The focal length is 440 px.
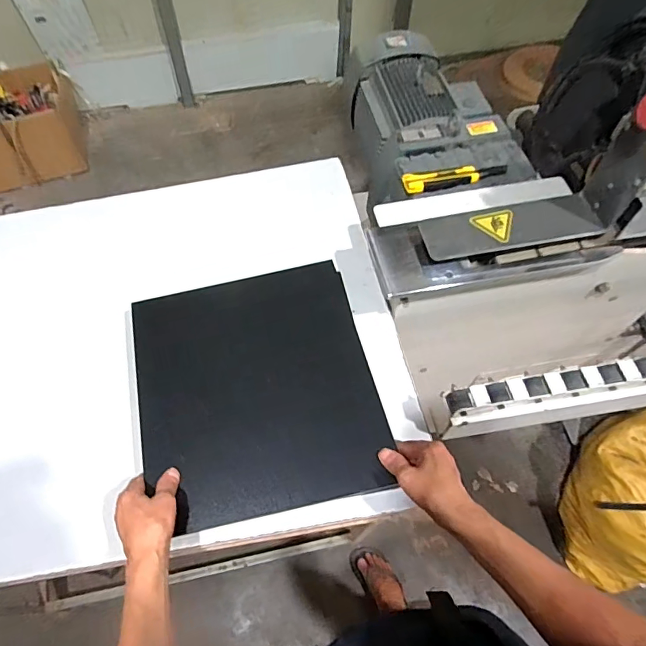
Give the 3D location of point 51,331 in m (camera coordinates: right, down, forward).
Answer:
(-0.650, 0.021, 1.004)

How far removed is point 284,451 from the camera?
0.771m

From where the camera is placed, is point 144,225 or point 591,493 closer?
point 144,225

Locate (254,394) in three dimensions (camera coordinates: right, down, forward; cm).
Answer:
(-12.8, 13.3, 79.6)

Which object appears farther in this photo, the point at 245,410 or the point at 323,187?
the point at 323,187

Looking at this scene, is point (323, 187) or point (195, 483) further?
point (323, 187)

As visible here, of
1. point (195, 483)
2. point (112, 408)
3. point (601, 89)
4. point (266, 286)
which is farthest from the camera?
point (112, 408)

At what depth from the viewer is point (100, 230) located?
1.038 metres

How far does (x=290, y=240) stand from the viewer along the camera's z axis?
96.5cm

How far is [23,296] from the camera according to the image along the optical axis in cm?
98.7

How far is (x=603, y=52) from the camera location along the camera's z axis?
905 mm

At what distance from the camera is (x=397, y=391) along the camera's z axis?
692 millimetres

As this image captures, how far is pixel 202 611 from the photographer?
124.2 cm

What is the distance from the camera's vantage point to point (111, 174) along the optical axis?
99.21 inches

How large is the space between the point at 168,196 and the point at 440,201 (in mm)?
639

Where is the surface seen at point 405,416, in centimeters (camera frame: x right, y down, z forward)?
(12.1, 14.3, 66.9)

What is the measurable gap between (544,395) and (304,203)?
624 mm

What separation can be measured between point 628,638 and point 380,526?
111.1 cm

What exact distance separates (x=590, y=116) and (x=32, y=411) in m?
1.306

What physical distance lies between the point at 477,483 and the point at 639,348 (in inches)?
28.13

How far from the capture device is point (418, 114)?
103.4cm

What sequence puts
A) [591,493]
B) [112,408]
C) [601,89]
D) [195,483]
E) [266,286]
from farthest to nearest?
[591,493] → [112,408] → [601,89] → [266,286] → [195,483]

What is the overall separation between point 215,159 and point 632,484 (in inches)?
91.83
